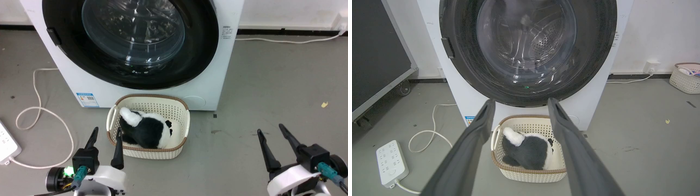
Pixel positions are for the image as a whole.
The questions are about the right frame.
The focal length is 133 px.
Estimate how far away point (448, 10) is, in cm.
34.0
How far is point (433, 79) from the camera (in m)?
1.14
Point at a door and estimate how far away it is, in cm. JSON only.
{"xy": [526, 40], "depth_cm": 44.3}
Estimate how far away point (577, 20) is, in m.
0.37
